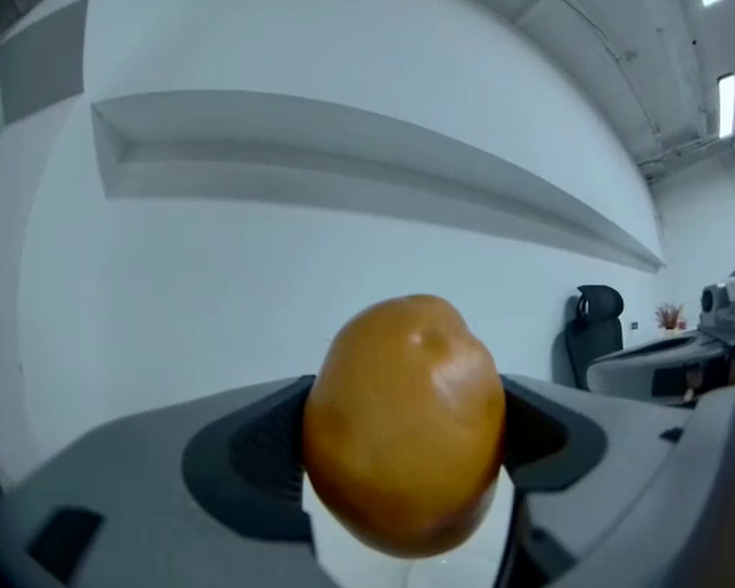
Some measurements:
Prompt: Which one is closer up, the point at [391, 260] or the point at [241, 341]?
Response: The point at [241, 341]

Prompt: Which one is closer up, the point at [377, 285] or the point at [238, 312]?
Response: The point at [238, 312]

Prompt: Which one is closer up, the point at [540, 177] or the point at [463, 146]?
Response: The point at [463, 146]

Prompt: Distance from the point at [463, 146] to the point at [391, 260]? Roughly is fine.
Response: 32 centimetres

